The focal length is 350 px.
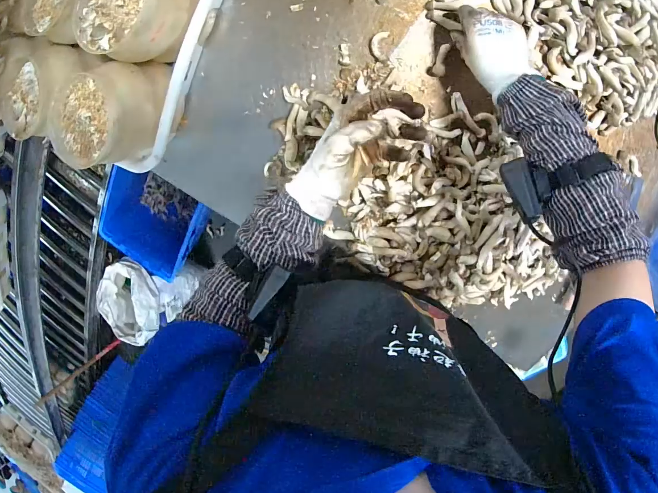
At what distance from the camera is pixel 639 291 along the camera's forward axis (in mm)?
228

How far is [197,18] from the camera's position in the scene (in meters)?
0.346

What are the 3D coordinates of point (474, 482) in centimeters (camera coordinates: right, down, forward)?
(8.6, 15.4, 17.0)

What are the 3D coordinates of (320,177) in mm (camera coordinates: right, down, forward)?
(-10, -75, 373)

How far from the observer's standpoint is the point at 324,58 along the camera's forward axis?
43.6 cm

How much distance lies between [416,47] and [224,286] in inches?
15.79

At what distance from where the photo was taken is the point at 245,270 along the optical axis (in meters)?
0.384

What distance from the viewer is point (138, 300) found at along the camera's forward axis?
1135 mm

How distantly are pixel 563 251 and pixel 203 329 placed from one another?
0.381 meters

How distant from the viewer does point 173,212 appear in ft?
4.577

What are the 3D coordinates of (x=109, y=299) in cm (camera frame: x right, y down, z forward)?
(-87.6, 21.9, 116.8)

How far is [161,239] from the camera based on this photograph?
1.370 meters

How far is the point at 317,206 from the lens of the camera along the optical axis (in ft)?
1.306

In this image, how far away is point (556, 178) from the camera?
0.296 meters
